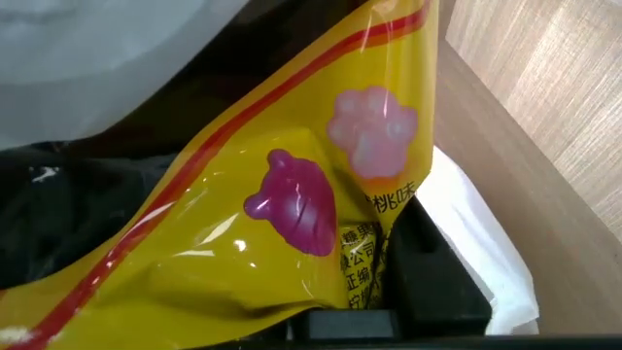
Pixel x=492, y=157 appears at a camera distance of 38 centimeters.
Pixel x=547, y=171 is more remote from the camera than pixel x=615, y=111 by 7 centimeters.
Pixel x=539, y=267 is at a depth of 30 centimeters.
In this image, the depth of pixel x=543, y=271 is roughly 30 centimeters.
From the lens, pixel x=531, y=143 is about 39 centimeters away.
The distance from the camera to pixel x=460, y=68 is 49 centimeters.
